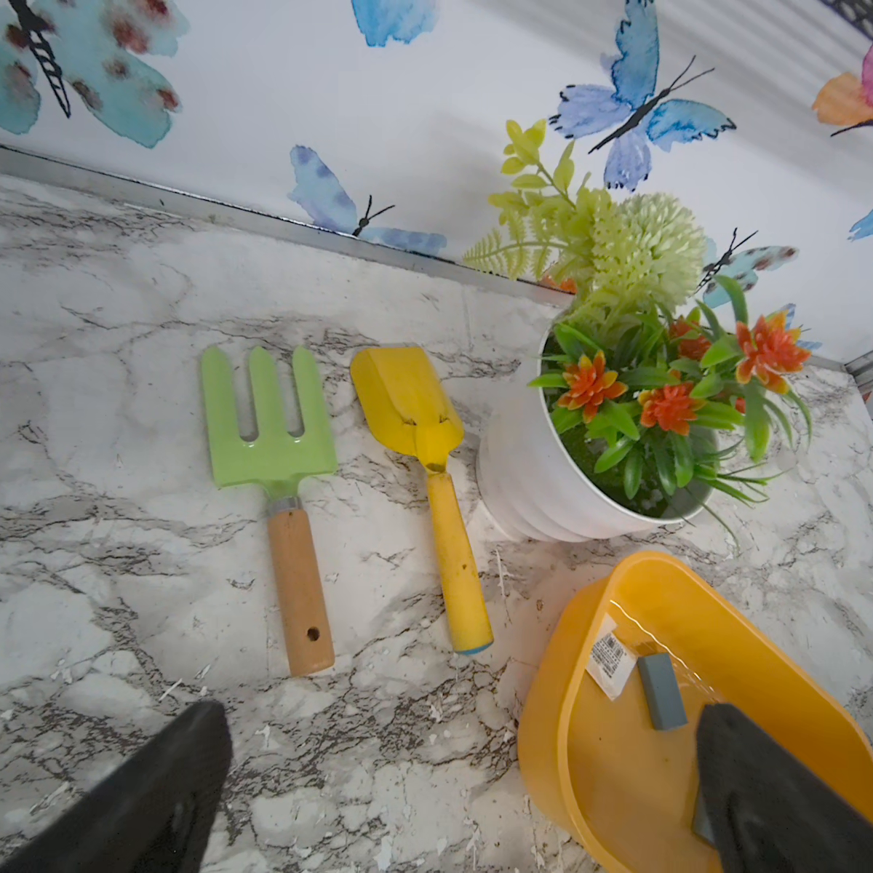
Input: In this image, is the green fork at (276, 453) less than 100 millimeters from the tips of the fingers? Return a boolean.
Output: False
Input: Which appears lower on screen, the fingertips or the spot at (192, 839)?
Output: The spot at (192, 839)
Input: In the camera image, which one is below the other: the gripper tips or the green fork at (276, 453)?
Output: The gripper tips
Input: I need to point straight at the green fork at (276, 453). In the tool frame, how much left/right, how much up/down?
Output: Left: 111 millimeters and down: 50 millimeters
